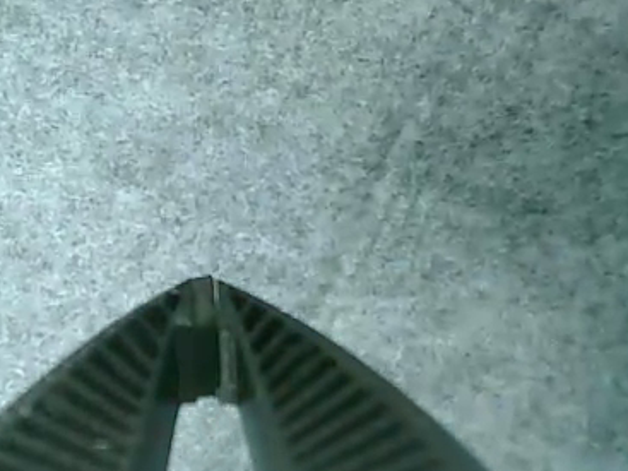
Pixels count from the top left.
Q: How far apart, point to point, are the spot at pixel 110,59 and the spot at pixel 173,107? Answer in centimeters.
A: roughly 2.2 cm
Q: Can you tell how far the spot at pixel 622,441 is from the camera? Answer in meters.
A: roughly 0.224 m
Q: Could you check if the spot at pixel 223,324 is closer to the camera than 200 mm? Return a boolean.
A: true
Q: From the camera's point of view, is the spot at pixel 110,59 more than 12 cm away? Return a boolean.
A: true
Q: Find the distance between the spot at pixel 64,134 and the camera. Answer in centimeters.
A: roughly 21.4 cm
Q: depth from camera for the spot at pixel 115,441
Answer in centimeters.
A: roughly 9.4 cm
